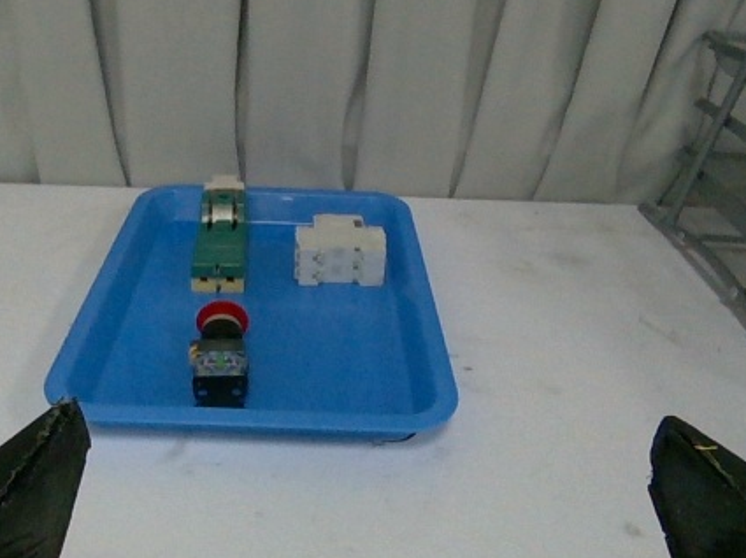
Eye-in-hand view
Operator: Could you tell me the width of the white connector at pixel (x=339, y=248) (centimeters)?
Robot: 7.4 cm
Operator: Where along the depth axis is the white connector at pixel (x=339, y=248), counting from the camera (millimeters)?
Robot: 591 mm
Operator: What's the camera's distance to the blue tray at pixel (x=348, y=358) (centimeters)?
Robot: 52.9 cm
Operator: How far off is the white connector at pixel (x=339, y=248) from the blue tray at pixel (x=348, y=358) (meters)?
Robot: 0.105 m
